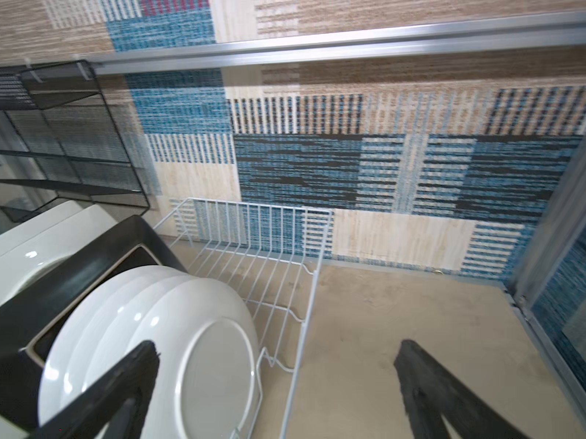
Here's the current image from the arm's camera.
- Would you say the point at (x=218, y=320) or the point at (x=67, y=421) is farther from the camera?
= point at (x=218, y=320)
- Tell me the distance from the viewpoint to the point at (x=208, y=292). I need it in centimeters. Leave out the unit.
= 27.4
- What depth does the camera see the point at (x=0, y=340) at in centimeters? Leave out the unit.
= 18.6
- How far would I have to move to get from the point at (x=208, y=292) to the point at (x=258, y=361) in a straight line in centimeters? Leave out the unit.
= 10.1
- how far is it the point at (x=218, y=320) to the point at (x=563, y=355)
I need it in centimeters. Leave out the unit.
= 53.7
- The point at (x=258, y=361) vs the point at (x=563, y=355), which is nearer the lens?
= point at (x=258, y=361)
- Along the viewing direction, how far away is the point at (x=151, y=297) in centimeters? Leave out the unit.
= 23.9
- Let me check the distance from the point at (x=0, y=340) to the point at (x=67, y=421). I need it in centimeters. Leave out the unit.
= 22.8
